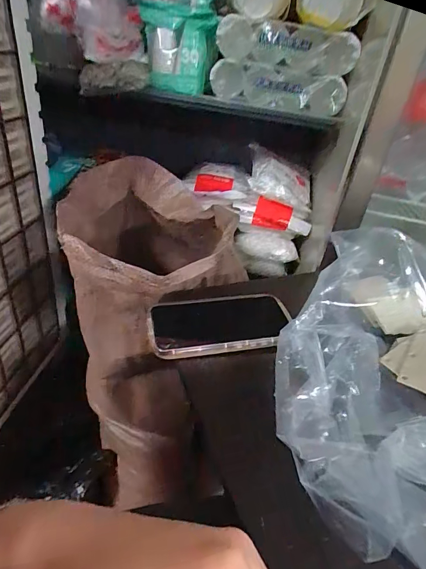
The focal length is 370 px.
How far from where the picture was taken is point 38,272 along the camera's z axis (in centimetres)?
73.4

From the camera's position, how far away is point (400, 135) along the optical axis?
2.392 feet

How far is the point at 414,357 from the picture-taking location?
1.239 ft

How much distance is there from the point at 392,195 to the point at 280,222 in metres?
0.26

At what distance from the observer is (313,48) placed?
0.72 m

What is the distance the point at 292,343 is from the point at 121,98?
2.286 feet

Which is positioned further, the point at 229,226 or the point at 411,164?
the point at 411,164

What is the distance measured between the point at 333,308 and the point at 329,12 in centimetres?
62.7

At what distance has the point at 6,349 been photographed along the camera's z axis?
680mm

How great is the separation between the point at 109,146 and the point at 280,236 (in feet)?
1.84

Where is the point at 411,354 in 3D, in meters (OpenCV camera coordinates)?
(0.206, 0.073, 0.381)

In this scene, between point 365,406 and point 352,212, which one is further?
point 352,212

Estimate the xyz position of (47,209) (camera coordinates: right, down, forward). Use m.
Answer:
(-0.364, -0.164, 0.805)

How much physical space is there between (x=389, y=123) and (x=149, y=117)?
54.4 cm

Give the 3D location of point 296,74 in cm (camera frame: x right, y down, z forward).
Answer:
(17.0, -42.5, 74.0)

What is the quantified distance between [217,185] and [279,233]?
0.20 metres

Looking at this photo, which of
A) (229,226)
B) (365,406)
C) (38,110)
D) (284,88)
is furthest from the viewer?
(284,88)

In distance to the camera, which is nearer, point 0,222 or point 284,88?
point 0,222

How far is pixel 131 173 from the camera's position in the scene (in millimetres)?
711

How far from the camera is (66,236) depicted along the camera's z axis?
46.7cm

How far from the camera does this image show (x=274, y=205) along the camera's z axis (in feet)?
2.92

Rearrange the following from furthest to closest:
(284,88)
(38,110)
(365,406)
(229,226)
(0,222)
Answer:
1. (284,88)
2. (38,110)
3. (0,222)
4. (229,226)
5. (365,406)

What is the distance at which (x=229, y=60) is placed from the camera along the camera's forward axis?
2.511ft
